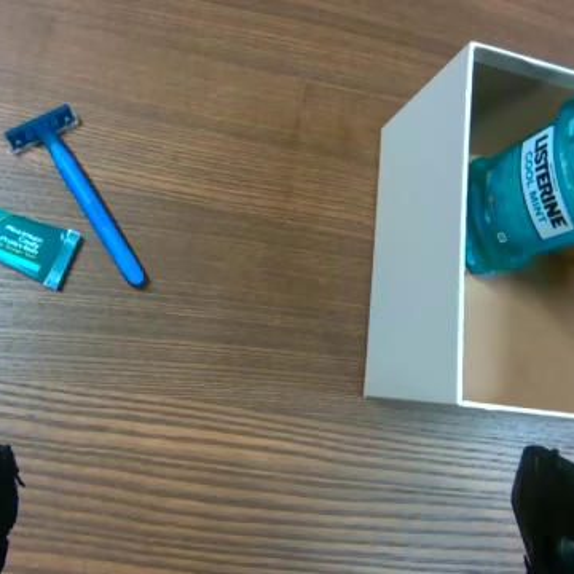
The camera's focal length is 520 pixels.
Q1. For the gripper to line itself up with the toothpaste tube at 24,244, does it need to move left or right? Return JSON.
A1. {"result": "left"}

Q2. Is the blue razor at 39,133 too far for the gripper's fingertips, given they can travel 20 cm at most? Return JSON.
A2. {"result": true}

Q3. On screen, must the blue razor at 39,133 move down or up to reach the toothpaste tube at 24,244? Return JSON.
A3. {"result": "down"}

